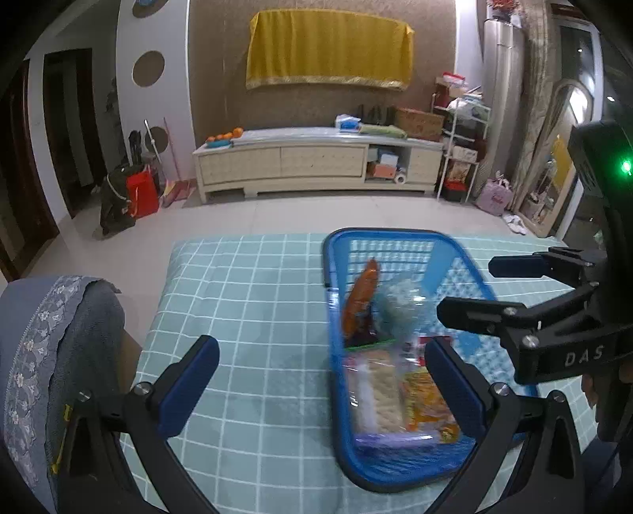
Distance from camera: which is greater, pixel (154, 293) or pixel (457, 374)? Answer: It would be pixel (154, 293).
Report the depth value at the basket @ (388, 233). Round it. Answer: About 11 inches from the camera.
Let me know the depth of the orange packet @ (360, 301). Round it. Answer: About 11 inches.
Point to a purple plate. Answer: I don't see the purple plate anywhere in the frame.
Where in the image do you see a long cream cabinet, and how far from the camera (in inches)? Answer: (317, 162), 56 inches
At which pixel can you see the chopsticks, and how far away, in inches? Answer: I can't see the chopsticks here.
